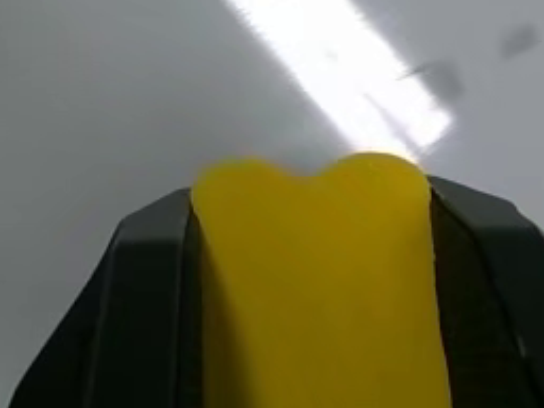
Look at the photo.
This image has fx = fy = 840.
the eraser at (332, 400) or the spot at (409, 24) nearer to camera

eraser at (332, 400)

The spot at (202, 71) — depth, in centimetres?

13.1

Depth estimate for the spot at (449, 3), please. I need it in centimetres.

13.0

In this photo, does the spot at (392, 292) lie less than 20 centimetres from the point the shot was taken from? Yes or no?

yes

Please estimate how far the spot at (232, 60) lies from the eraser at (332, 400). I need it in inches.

2.5

